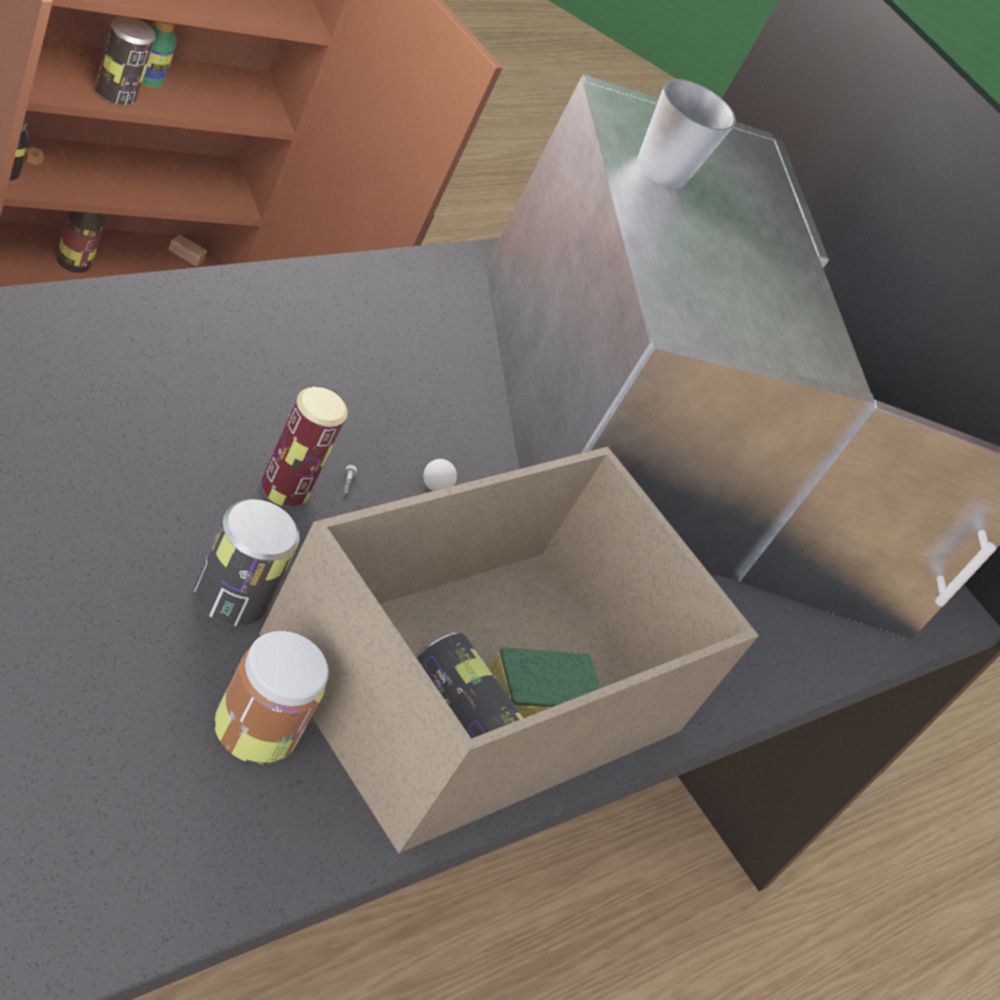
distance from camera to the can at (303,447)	5.4ft
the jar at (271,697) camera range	4.6ft
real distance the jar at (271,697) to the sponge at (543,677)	1.1ft
